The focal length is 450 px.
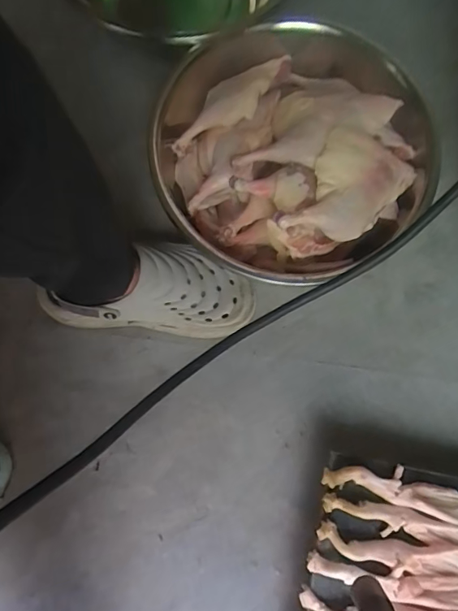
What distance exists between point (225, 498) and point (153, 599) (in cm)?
14.4

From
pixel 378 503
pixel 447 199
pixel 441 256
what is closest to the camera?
pixel 447 199

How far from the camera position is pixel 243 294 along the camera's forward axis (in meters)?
0.564

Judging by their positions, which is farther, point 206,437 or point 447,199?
point 206,437

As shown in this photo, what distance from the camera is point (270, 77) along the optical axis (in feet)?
1.917

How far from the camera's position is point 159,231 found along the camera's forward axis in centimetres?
60.5

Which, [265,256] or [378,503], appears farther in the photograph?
[265,256]

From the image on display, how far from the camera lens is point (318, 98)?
55.3 cm

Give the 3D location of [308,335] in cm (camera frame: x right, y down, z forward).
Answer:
(10.7, 4.0, 61.3)

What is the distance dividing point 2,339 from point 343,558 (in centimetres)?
50.4

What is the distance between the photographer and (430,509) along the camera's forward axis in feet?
1.667

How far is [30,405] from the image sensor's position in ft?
1.933

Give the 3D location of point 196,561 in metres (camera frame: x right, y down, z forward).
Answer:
(-0.039, 0.315, 0.560)

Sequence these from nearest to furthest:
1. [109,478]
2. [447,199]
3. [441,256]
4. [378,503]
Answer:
[447,199]
[378,503]
[109,478]
[441,256]

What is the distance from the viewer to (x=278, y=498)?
0.576 meters

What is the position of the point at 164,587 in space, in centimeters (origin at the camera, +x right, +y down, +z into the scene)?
(-7.9, 34.4, 55.4)

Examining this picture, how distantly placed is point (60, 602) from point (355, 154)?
0.635m

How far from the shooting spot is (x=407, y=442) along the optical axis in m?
0.588

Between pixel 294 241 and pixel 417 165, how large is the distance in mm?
212

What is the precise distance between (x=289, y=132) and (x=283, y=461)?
406mm

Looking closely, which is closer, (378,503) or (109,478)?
(378,503)

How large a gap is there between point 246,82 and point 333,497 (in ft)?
1.663

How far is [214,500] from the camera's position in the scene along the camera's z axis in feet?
1.892
